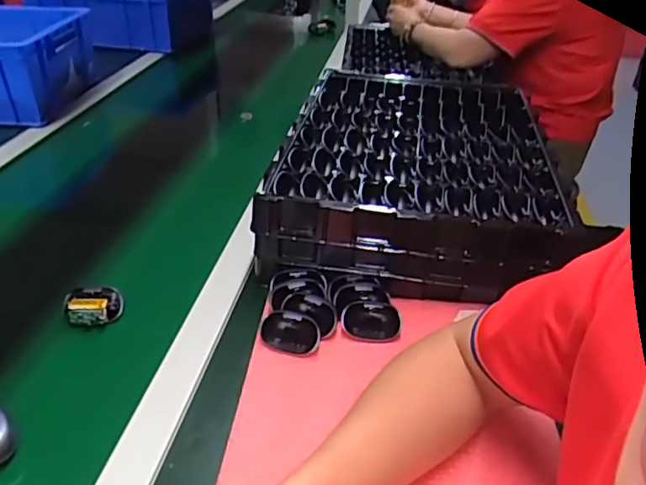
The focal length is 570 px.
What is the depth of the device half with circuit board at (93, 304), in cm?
60.3
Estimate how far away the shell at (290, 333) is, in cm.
55.9
